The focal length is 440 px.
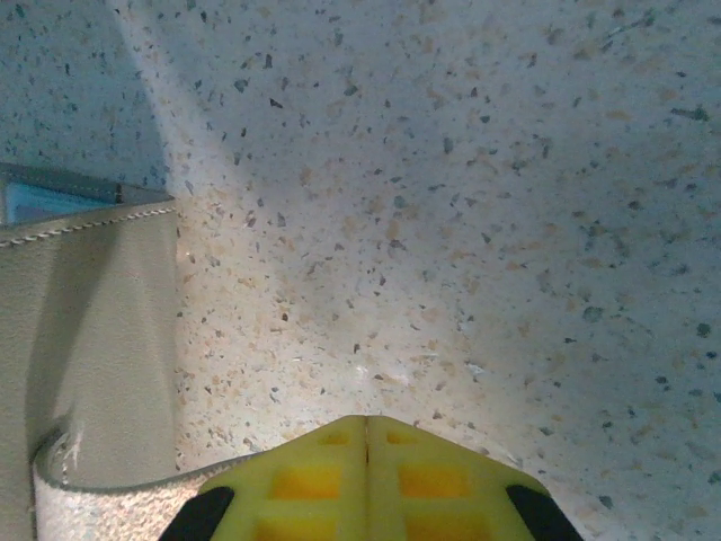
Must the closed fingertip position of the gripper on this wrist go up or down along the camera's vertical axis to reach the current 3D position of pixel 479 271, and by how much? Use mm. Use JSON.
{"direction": "up", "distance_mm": 35}

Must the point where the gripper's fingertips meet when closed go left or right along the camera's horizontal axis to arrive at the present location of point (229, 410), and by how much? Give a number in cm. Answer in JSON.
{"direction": "left", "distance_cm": 4.2}

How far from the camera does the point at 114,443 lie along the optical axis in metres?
0.121

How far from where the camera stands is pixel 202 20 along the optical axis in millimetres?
114

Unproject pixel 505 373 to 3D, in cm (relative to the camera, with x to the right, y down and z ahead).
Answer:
(3.1, 2.1, 9.5)

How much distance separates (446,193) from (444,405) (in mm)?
48

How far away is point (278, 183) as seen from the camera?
112mm

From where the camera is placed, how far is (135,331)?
12.2 cm

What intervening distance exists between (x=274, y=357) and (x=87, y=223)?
5.6 centimetres

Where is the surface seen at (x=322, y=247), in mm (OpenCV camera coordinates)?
(-10, -7, 110)

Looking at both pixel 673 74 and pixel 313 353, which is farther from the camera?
pixel 313 353

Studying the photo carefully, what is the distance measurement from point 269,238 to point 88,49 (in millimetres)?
87

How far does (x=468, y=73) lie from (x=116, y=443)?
13.0 cm

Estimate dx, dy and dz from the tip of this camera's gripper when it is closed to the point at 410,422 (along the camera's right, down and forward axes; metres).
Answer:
(0.010, 0.001, 0.014)

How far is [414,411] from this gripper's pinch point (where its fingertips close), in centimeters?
1.8

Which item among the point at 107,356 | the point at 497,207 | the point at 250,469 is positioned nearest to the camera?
the point at 250,469

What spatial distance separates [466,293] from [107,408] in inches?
3.88

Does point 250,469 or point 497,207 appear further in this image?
point 497,207

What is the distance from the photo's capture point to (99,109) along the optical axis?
137 mm

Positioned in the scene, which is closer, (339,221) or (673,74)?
(673,74)

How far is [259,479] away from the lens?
6.6 centimetres

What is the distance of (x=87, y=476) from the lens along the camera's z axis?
112 millimetres

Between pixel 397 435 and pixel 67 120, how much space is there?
0.147 m

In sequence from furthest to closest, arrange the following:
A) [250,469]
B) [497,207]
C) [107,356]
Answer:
[107,356] → [497,207] → [250,469]

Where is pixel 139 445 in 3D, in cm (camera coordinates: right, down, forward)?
(-6.7, 5.1, 13.1)

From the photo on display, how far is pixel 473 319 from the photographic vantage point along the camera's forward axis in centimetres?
9.6

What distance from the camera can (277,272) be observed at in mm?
117
